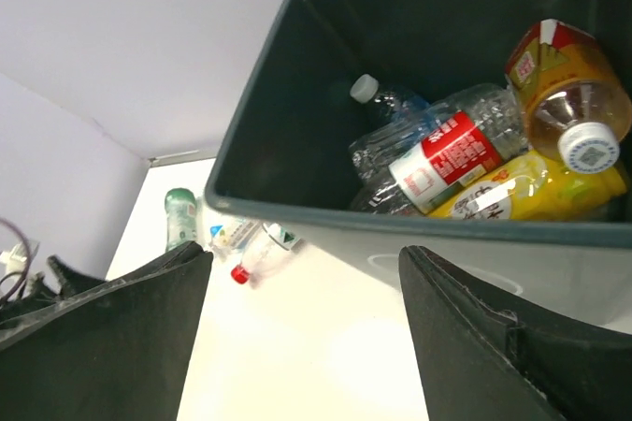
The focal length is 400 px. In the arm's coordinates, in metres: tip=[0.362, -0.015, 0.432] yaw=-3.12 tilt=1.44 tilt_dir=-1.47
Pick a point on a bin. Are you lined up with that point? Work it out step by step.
Bin: pixel (422, 28)
Going straight down, the gripper lands at: (496, 378)
Gap right in the picture ≈ 0.037 m, ignoring height (the point only appears left of the landing spot because of the viewpoint)
Gap up in the picture ≈ 0.305 m
Picture right, in the arm's axes = (cos(yaw), sin(yaw)) = (cos(-3.12), sin(-3.12)) = (-1.000, -0.022)
Picture up, in the arm's axes = (-sin(yaw), cos(yaw)) = (0.022, -1.000)
Move = gap right × picture right + gap up × picture up = 0.037 × (-1.000, -0.022) + 0.305 × (0.022, -1.000) = (-0.030, -0.306) m
Target = tip + move = (0.362, -0.015) + (-0.030, -0.306) = (0.332, -0.321) m
Length of the move = √((-0.030)² + (-0.306)²) = 0.307 m
Lined up (within 0.02 m)? 0.307 ≥ 0.02, so no
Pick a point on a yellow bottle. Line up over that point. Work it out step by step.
Yellow bottle: pixel (532, 191)
Going straight down, the gripper lands at: (496, 378)
Gap right in the picture ≈ 0.086 m
Gap up in the picture ≈ 0.108 m
Picture right, in the arm's axes = (cos(yaw), sin(yaw)) = (cos(-3.12), sin(-3.12)) = (-1.000, -0.022)
Picture up, in the arm's axes = (-sin(yaw), cos(yaw)) = (0.022, -1.000)
Move = gap right × picture right + gap up × picture up = 0.086 × (-1.000, -0.022) + 0.108 × (0.022, -1.000) = (-0.084, -0.110) m
Target = tip + move = (0.362, -0.015) + (-0.084, -0.110) = (0.278, -0.125) m
Length of the move = √((-0.084)² + (-0.110)²) = 0.138 m
Lined up to begin with (within 0.02 m)? 0.138 ≥ 0.02, so no
